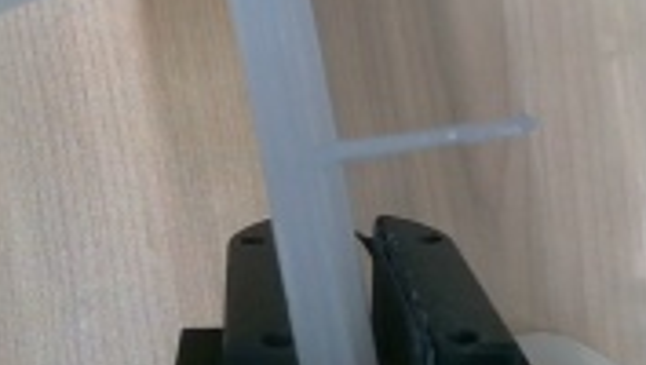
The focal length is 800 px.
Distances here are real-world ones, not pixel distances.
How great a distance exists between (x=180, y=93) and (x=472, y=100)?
58 mm

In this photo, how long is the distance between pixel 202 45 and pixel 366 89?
3.4cm

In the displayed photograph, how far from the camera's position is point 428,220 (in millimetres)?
161

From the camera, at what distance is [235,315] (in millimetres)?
81

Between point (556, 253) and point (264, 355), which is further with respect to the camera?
point (556, 253)

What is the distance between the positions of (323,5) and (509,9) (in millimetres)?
36

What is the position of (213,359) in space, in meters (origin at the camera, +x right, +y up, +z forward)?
(-0.012, -0.020, 0.086)

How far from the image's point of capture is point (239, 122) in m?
0.161

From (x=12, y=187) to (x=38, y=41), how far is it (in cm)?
3.0

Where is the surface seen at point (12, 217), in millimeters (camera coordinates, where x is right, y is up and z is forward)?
(-64, -7, 159)

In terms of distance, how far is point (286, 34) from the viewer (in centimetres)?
5.1

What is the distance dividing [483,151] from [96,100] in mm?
78

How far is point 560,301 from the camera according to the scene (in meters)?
0.162

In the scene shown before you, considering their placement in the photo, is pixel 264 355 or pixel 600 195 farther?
pixel 600 195

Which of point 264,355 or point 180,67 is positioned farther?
point 180,67

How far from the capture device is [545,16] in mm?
161

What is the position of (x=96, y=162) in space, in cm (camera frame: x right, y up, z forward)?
(-4.6, 0.4, 16.0)

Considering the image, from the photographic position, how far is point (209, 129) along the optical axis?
0.160 meters

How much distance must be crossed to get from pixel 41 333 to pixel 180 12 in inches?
2.83

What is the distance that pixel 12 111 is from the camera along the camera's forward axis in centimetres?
15.9

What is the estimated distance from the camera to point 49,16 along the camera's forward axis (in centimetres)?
15.9
